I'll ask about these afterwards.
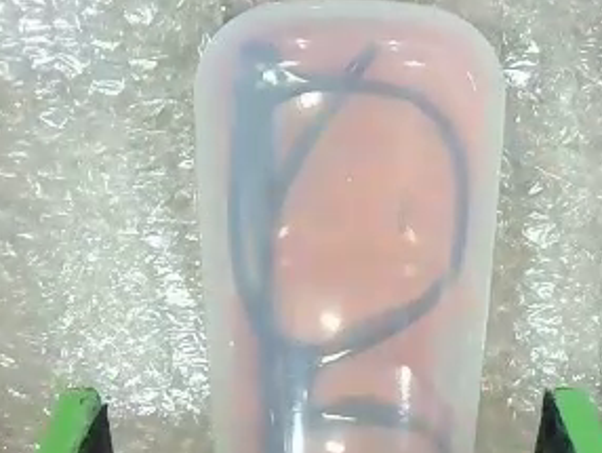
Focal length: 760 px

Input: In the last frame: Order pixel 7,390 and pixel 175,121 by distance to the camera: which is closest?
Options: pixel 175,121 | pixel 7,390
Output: pixel 175,121
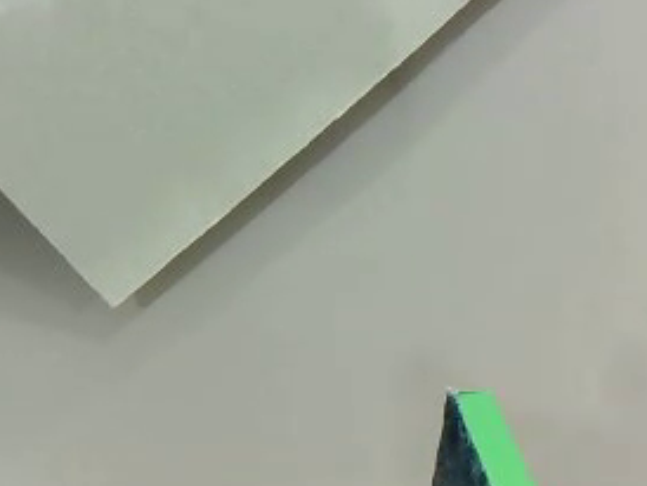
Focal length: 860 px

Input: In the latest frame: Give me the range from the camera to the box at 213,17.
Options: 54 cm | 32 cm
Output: 32 cm
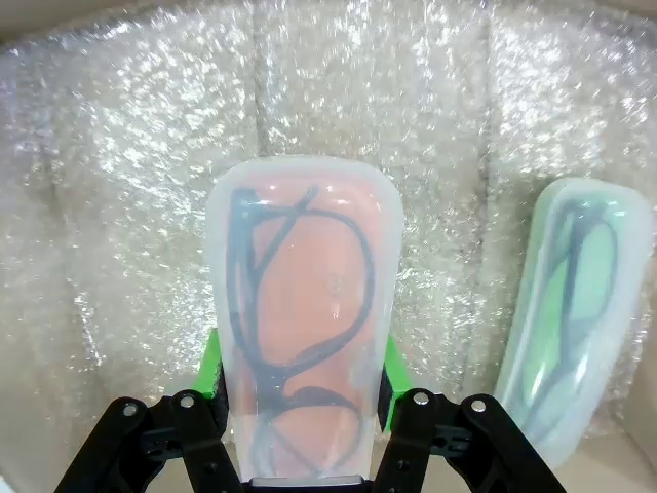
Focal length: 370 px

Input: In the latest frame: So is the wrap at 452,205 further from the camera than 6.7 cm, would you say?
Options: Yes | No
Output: Yes
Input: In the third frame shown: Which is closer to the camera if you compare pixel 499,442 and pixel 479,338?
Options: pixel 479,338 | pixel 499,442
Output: pixel 499,442
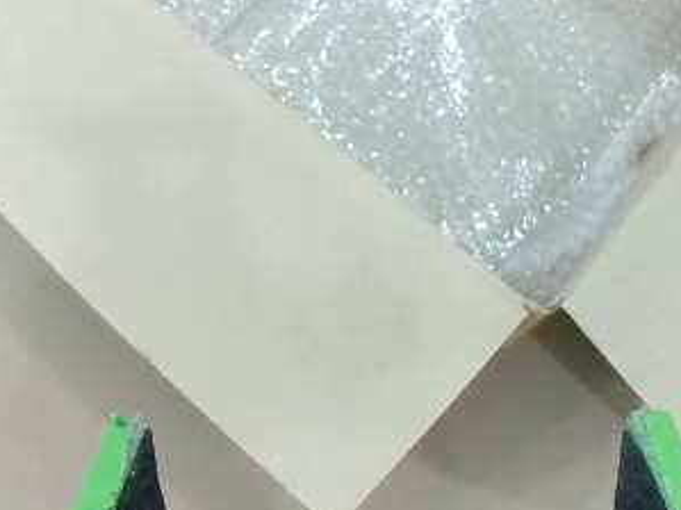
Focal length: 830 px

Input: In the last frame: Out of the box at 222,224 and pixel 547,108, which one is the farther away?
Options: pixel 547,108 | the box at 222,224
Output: pixel 547,108
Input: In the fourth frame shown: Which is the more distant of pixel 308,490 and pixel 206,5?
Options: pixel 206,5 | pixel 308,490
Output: pixel 206,5
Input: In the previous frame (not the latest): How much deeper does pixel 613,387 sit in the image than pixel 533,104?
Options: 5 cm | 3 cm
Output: 3 cm
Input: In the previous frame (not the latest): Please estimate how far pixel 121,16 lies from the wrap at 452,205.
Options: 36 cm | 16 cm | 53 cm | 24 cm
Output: 16 cm
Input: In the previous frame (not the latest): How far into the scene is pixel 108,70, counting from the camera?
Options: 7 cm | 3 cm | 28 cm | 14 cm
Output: 14 cm
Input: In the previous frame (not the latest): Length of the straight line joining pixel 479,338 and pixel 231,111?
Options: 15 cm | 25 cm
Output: 15 cm
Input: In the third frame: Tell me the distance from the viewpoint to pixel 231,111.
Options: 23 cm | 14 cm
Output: 14 cm
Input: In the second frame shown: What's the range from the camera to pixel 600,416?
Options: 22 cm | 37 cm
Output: 37 cm
